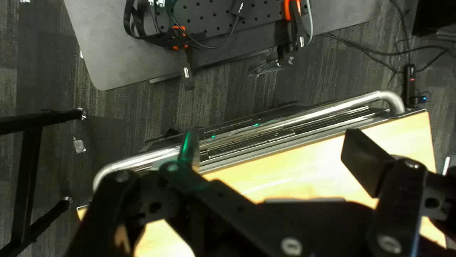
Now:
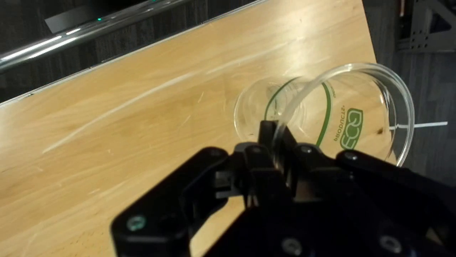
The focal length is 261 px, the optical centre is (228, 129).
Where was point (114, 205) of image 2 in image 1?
out of view
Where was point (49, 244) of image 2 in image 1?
out of view
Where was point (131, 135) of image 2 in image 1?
hidden
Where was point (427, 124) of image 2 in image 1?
out of view
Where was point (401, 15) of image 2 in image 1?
out of view
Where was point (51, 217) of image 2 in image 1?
out of view
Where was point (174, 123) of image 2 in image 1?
hidden
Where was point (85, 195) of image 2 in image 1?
out of view
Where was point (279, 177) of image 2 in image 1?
on the gripper
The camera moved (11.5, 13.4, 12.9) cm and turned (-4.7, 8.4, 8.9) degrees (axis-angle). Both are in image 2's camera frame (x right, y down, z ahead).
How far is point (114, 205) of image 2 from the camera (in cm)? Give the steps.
In image 1: out of view, so can't triangulate
Estimated depth ≈ 37.8 cm
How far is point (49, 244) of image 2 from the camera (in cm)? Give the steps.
In image 1: out of view, so can't triangulate
Estimated depth ≈ 36.3 cm
